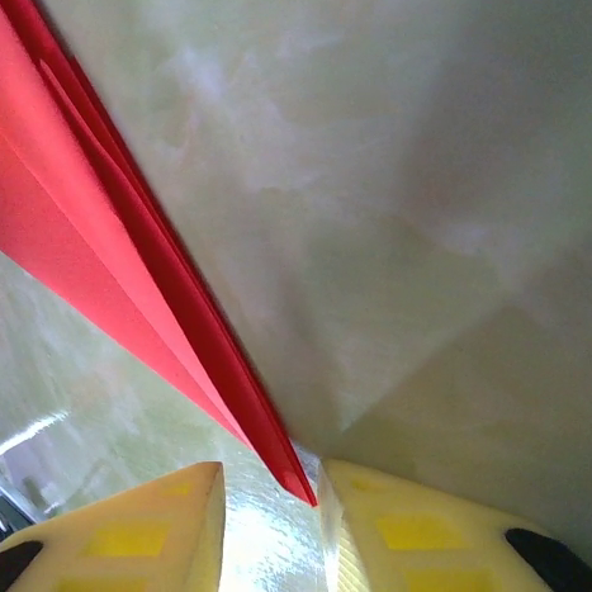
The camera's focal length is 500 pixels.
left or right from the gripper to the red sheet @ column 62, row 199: left
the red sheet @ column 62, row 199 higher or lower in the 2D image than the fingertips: higher
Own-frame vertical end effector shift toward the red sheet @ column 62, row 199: up
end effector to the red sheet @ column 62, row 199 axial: 1.7 in
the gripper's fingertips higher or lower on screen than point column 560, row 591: higher
